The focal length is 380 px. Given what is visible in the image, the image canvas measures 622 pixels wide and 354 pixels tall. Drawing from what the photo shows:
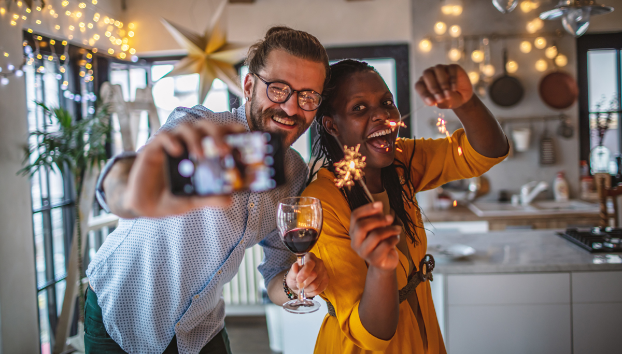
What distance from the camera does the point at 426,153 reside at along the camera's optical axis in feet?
4.10

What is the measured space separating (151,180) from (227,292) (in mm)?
3312

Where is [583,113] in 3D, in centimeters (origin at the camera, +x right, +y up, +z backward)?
(262, 61, -366)

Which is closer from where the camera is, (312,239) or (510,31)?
(312,239)

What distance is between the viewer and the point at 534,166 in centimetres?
368

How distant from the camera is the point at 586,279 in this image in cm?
178

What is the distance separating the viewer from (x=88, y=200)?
8.70 feet

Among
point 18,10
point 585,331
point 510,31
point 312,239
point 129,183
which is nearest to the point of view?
point 129,183

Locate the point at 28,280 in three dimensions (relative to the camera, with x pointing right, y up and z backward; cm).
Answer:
(-183, -67, -246)

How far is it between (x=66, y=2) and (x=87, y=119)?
39.5 inches

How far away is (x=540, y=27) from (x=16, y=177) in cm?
440

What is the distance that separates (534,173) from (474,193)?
606mm

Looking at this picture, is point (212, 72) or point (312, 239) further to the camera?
point (212, 72)

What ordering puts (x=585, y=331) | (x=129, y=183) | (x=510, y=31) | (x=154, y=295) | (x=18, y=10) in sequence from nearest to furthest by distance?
(x=129, y=183) < (x=154, y=295) < (x=585, y=331) < (x=18, y=10) < (x=510, y=31)

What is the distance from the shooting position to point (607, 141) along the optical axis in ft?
12.1

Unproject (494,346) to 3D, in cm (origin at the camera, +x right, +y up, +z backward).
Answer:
(88, -81, -183)

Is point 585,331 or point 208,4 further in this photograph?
point 208,4

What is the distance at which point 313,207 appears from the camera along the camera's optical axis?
94 cm

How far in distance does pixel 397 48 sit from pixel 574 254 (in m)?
2.45

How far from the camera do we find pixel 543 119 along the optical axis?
11.8 feet

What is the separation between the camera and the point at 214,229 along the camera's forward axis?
42.7 inches

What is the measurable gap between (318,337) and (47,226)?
98.1 inches

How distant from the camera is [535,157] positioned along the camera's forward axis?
367 cm
